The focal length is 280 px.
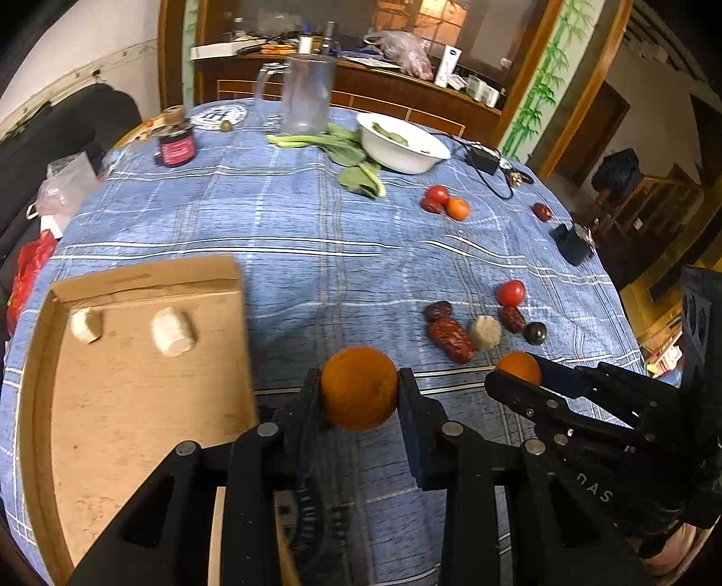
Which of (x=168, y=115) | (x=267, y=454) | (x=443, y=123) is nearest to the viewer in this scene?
(x=267, y=454)

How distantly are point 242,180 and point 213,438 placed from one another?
294 mm

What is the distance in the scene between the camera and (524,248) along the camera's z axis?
1.138 feet

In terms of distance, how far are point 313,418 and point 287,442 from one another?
0.054ft

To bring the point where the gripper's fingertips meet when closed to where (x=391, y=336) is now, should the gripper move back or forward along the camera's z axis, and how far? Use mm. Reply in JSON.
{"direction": "forward", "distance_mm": 95}

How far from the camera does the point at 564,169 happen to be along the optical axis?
317.8cm

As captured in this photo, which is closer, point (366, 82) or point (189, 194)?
point (189, 194)

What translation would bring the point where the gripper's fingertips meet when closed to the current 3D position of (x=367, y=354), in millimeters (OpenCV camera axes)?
(3, -14, -18)

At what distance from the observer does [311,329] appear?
8.45 inches

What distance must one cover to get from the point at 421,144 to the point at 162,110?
1349mm

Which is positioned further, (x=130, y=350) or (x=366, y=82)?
(x=366, y=82)

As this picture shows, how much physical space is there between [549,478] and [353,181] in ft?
1.180

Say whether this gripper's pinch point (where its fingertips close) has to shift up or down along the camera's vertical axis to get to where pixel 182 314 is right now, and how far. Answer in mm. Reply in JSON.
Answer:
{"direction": "up", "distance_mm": 26}

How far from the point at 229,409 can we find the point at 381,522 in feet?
0.418

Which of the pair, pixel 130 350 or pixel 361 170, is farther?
pixel 361 170

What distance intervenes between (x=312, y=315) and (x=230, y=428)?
104mm

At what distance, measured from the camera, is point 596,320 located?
0.996 ft

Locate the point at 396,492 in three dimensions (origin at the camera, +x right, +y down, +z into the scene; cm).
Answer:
(2.5, 12.8, 15.5)

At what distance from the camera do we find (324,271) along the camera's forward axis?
0.815 ft

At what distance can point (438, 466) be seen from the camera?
65 mm

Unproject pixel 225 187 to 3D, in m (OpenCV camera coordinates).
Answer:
(-0.164, -0.142, 0.288)

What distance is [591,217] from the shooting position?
7.249 ft

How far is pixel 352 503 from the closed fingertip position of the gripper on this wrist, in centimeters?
9.6

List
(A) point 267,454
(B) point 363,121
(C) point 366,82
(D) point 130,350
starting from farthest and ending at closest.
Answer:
(C) point 366,82 → (B) point 363,121 → (D) point 130,350 → (A) point 267,454

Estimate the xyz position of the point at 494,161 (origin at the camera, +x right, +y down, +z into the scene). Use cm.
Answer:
(27.9, -29.6, 47.1)

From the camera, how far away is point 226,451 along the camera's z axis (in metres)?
0.068

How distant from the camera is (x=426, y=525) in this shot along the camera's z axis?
14.3cm
